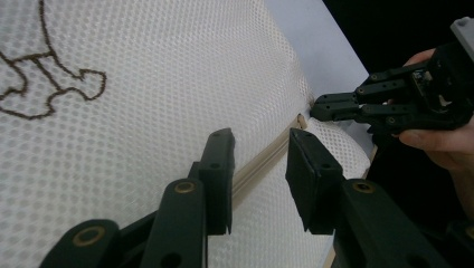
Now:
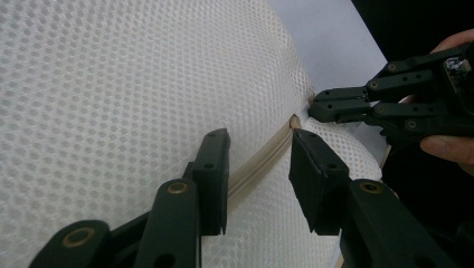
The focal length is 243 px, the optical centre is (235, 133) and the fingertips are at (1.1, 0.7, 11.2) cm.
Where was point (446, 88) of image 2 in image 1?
[415, 93]
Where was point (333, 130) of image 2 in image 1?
[330, 127]
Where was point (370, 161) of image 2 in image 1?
[360, 152]
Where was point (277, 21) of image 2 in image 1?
[285, 41]
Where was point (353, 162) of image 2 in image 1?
[347, 153]
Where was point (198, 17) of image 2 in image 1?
[224, 37]
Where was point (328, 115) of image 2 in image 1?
[326, 115]
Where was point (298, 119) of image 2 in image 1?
[303, 117]
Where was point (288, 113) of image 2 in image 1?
[294, 113]
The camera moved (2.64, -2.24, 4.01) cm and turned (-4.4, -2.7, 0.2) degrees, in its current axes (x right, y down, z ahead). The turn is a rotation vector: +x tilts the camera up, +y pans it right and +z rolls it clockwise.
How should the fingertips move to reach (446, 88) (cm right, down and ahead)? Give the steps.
Match in image 1: (415, 93)
Lens distortion: small
Without the rotation = (415, 93) rotated by (4.4, 2.7, -0.2) degrees = (436, 71)
Disparity in y = 71 - 88 = -17 px
Pixels from centre = 71 - 133 = -62 px
Depth = (focal length * move down - pixels from centre * move ahead) / disparity = (243 * (-2.24) - (-62) * 4.01) / (-17) = (-544.32 - (-248.62)) / (-17) = -295.7 / (-17) = 17.4 cm
Right of the camera ≈ 15.3 cm
Down from the camera ≈ -3.2 cm
Offset = (right, down, depth) - fingertips = (15.3, -3.2, 17.4) - (1.1, 0.7, 11.2) = (14.2, -3.9, 6.2) cm
Between the fingers? no
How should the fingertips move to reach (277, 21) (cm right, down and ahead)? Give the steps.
Match in image 1: (285, 41)
Lens distortion: small
Without the rotation = (285, 41) rotated by (4.4, 2.7, -0.2) degrees = (299, 18)
Disparity in x = 299 - 277 = 22 px
Pixels from centre = 299 - 235 = 64 px
Depth = (focal length * move right - pixels from centre * move ahead) / disparity = (243 * 2.64 - 64 * 4.01) / 22 = (641.52 - 256.64) / 22 = 384.88 / 22 = 17.5 cm
Right of the camera = (x - centre x) * depth / focal length = (277 - 235) * 17.5 / 243 = 3.0 cm
Down from the camera = (y - centre y) * depth / focal length = (21 - 133) * 17.5 / 243 = -8.1 cm
Offset = (right, down, depth) - fingertips = (3.0, -8.1, 17.5) - (1.1, 0.7, 11.2) = (1.9, -8.8, 6.3) cm
Between the fingers? no
